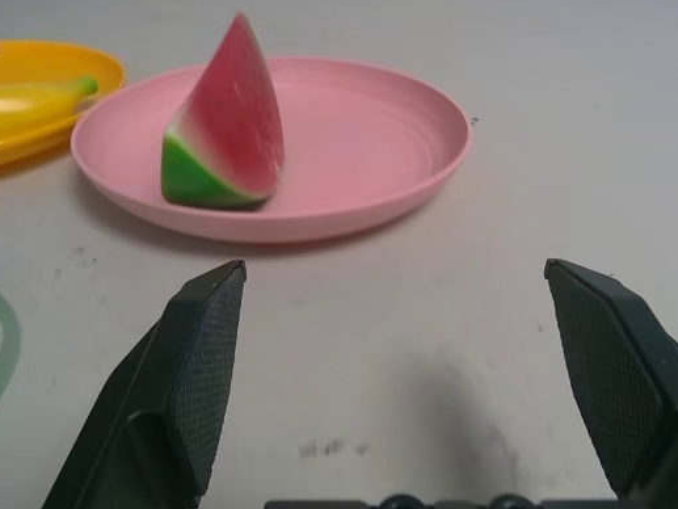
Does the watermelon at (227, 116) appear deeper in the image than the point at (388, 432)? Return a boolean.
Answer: True
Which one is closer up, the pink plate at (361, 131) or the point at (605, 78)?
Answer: The pink plate at (361, 131) sits closer.
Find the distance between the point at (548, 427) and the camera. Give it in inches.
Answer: 5.9 in or so.
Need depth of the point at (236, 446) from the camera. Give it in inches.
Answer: Close to 5.6 in.
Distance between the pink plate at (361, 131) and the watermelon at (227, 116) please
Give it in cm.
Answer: It comes to 8.6 cm.
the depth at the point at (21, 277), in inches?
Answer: Looks like 7.5 in.
